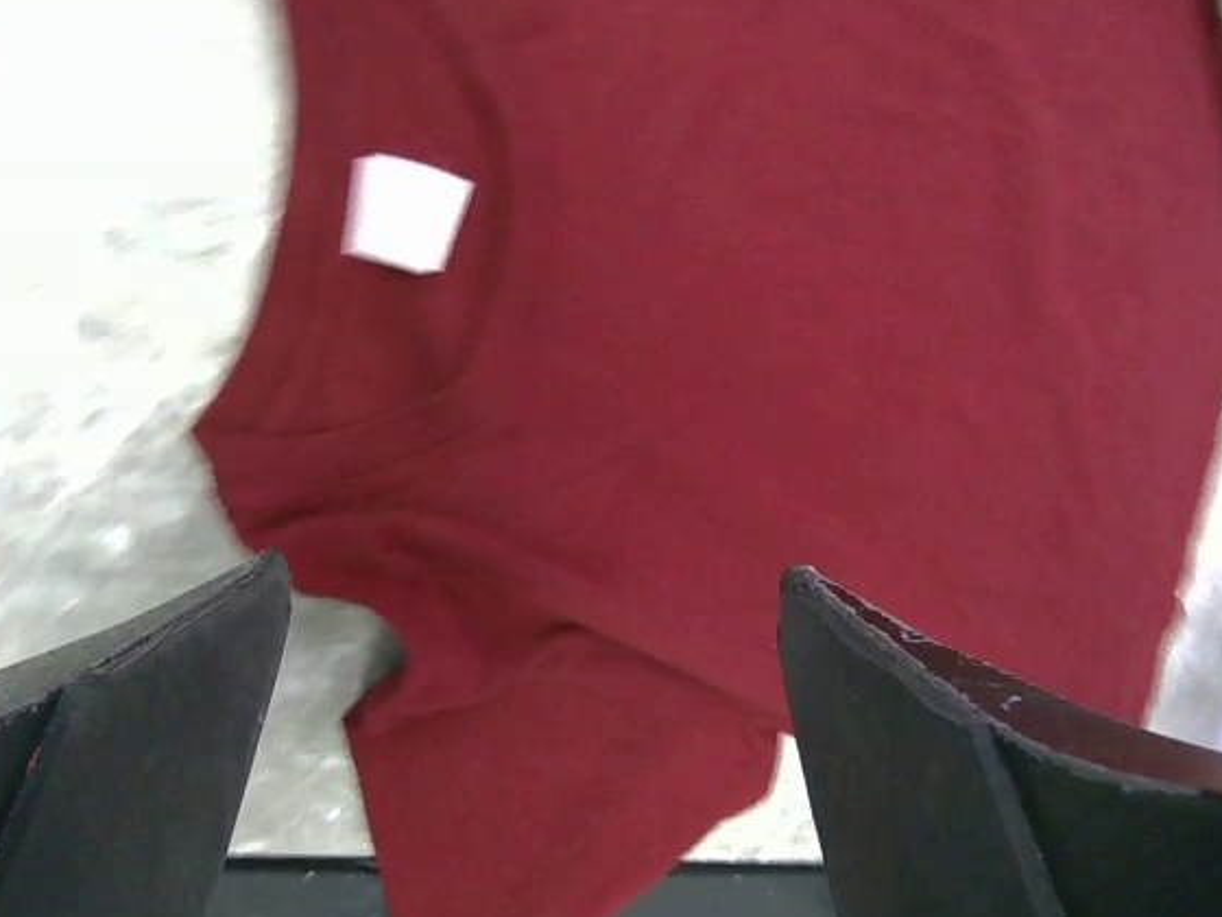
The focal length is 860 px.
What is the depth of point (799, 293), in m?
0.36
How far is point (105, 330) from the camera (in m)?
0.25
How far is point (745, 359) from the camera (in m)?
0.35
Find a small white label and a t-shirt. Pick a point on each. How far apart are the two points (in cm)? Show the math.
Small white label: at (404, 215), depth ≈ 28.1 cm
T-shirt: at (852, 274), depth ≈ 37.7 cm
Offset in the image plane ≈ 18.0 cm
Depth offset = 37.7 - 28.1 = 9.6 cm
Total distance = √(offset in the image plane² + depth offset²) = √(18.0² + 9.6²) = 20.4 cm
